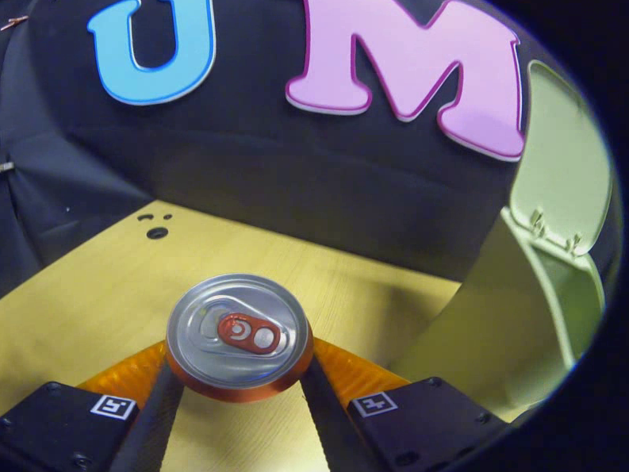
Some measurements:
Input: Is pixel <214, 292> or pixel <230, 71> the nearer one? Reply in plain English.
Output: Of pixel <214, 292> and pixel <230, 71>, the one in front from the camera's view is pixel <214, 292>.
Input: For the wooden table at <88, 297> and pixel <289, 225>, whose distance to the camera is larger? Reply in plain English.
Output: From the camera's viewpoint, the farther of the wooden table at <88, 297> and pixel <289, 225> is pixel <289, 225>.
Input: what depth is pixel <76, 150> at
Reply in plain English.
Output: The z-distance from the camera to pixel <76, 150> is 431 millimeters.
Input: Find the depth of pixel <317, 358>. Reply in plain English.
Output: Pixel <317, 358> lies at roughly 115 millimeters from the camera.
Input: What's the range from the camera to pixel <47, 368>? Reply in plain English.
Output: Along the camera's viewing axis, pixel <47, 368> is 168 millimeters out.
